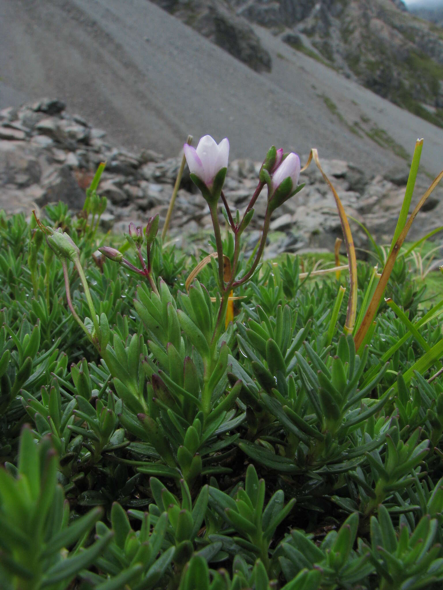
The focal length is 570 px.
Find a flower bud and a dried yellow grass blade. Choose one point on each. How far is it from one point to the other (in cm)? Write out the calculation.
Flower bud: at (208, 166), depth ≈ 12.0 cm
Dried yellow grass blade: at (347, 243), depth ≈ 17.5 cm
Difference across the image ≈ 4.3 cm
Depth difference = 17.5 - 12.0 = 5.5 cm
Straight-line distance = sqrt(difference across the image^2 + depth difference^2) = sqrt(4.3^2 + 5.5^2) = 7.0 cm
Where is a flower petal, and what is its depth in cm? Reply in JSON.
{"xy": [208, 156], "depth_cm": 12.0}
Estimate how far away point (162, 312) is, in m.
0.13
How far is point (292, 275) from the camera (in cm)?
21.2
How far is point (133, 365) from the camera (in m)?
0.13
